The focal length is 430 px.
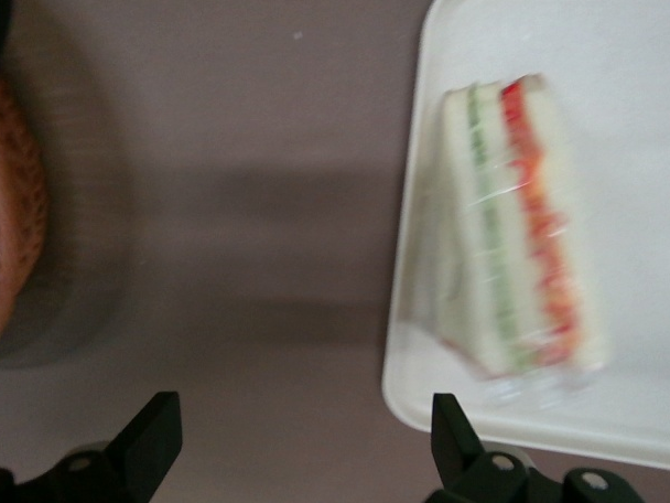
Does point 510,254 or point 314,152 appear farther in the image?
point 314,152

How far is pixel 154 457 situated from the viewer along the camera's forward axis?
0.417 feet

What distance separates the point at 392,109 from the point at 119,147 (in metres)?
0.17

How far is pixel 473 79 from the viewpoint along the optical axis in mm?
224

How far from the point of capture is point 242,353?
11.85 inches

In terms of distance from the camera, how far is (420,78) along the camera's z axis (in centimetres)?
22.4

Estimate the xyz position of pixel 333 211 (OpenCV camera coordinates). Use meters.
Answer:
(-0.001, -0.024, 0.260)

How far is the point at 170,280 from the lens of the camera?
0.29 m

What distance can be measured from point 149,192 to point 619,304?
0.29 meters

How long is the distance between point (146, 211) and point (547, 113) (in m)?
0.24

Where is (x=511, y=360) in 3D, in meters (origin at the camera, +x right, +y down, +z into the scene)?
(0.069, 0.042, 0.164)

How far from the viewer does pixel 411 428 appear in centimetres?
29.6

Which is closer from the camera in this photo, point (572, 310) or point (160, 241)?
point (572, 310)

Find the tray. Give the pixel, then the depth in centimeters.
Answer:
[635,79], 21.3 centimeters

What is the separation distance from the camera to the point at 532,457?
28.4cm

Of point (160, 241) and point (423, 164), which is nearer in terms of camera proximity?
point (423, 164)

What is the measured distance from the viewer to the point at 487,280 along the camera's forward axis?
0.583 feet

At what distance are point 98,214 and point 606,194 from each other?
31.0 cm
